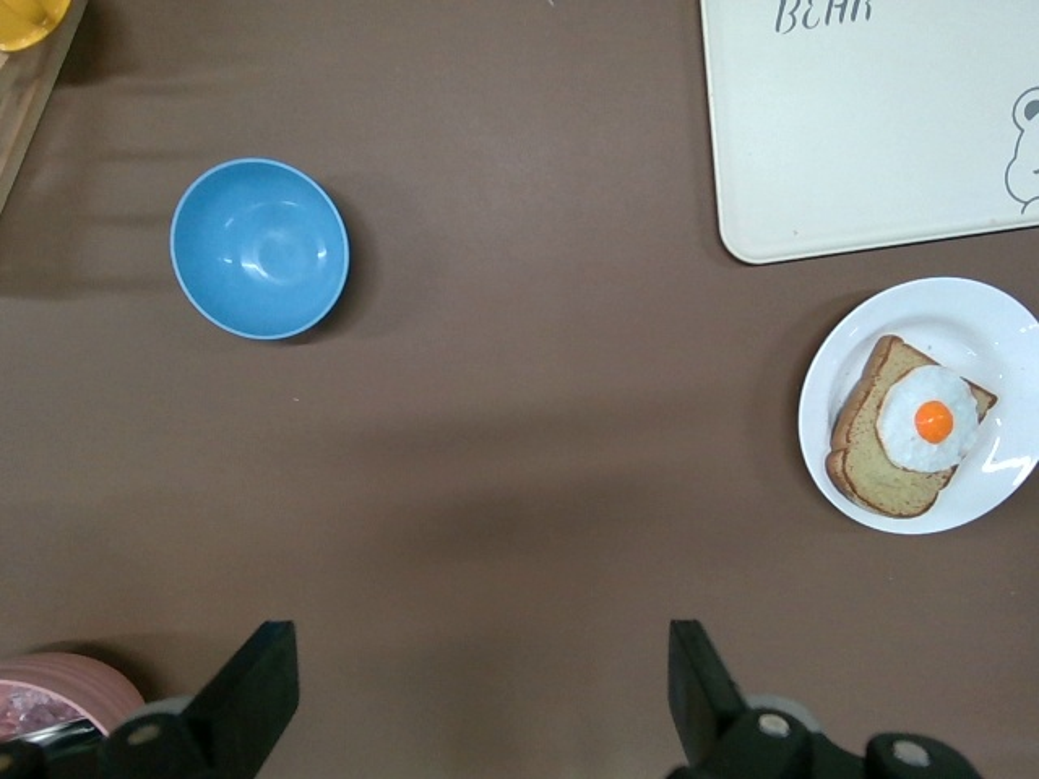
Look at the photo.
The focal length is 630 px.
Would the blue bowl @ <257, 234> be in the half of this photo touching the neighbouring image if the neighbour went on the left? yes
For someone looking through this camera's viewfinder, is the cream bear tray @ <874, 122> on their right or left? right
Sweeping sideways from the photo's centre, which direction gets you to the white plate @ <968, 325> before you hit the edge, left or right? right
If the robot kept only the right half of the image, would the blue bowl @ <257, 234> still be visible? no
